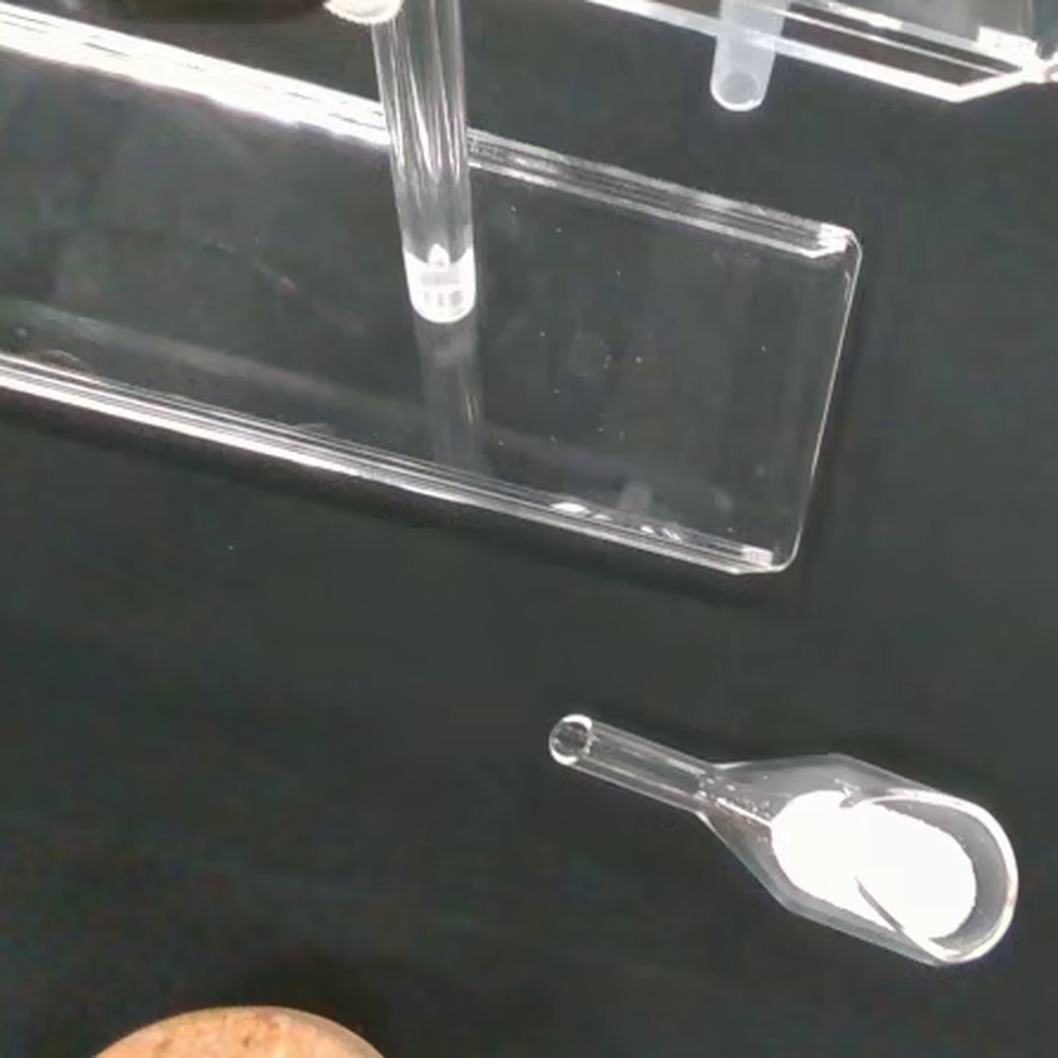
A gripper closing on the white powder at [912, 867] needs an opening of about 2.3 centimetres.
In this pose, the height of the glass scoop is 1.6 centimetres.
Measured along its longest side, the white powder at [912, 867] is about 4.8 centimetres.
